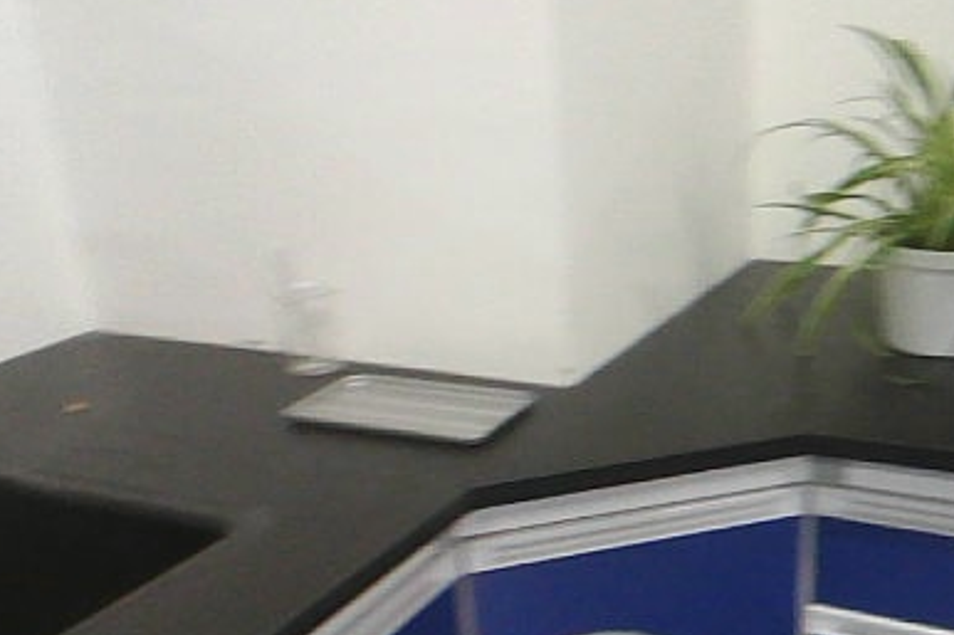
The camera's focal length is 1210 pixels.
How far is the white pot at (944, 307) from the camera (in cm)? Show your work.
True span ≈ 12.3 cm
Opposite edges: (944, 253), (944, 357)
Apparent span = 357 − 253 = 104 px
Distance from the camera = focal length × true span / apparent span = 1210 × 12.3 / 104 = 143.1 cm
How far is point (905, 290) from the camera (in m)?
1.409
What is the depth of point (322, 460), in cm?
116.0
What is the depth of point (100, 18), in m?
1.397
